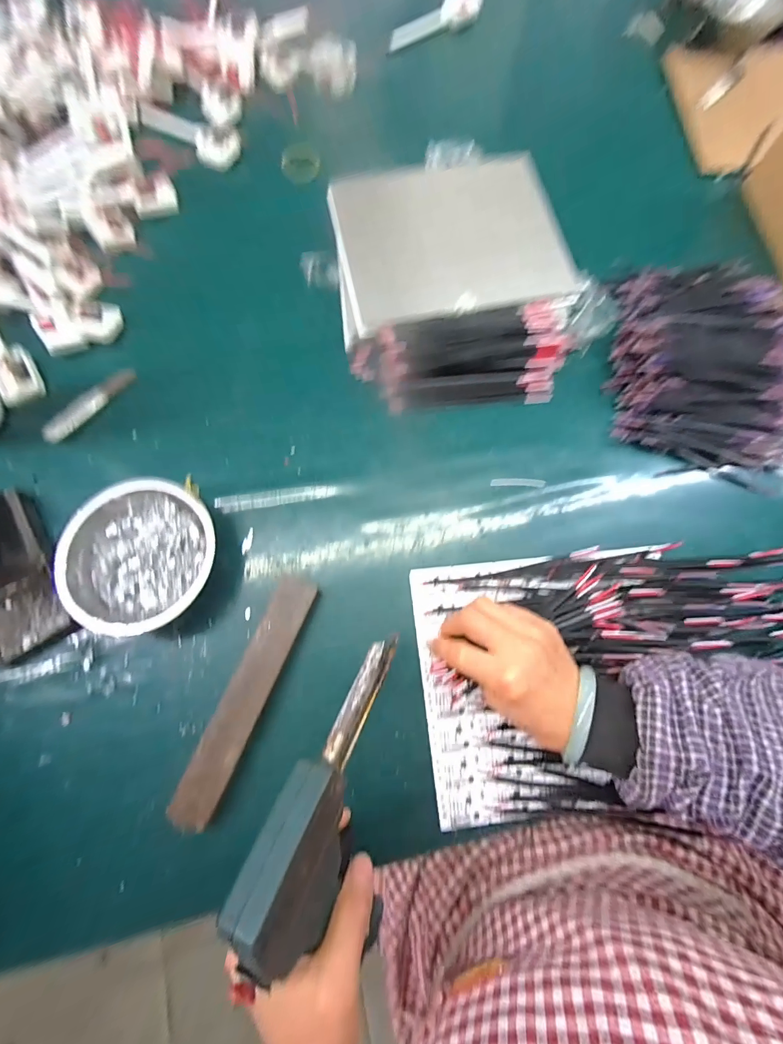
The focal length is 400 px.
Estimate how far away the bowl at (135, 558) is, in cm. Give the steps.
Edge pixels: (54, 558), (215, 558)
Actual span ≈ 14.0 cm
Span in pixels = 215 - 54 = 161 px
Depth = focal length × actual span / span in pixels = 400 × 14.0 / 161 = 34.8 cm
